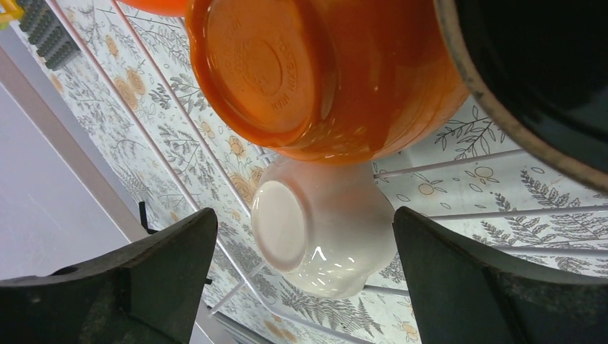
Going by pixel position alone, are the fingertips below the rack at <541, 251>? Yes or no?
No.
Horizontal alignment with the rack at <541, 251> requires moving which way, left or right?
Right.
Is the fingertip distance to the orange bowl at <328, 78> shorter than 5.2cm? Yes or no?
No.
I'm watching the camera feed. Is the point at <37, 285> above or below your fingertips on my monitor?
Below.
